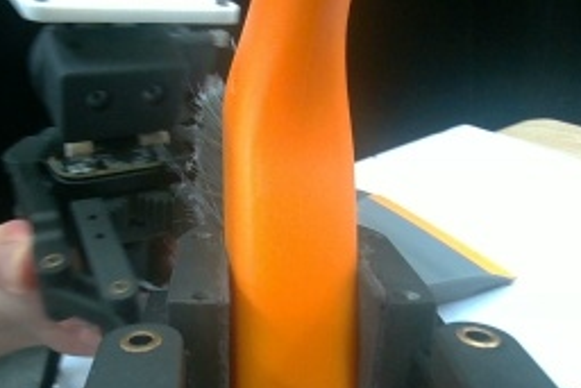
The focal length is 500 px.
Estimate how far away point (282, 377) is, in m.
0.082
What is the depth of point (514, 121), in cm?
135.8
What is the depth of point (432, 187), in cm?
47.0
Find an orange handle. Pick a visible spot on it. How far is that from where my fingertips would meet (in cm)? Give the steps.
Where the fingertips would meet: pixel (283, 298), depth ≈ 11.2 cm
Orange handle: pixel (289, 189), depth ≈ 8.0 cm
Forward = object depth - fingertip depth = 8.0 - 11.2 = -3.2 cm
Right of the fingertips ≈ -0.2 cm
Down from the fingertips ≈ -2.0 cm
Straight-line distance = √(forward² + right² + down²) = √((-3.2)² + (-0.2)² + (-2.0)²) = 3.8 cm
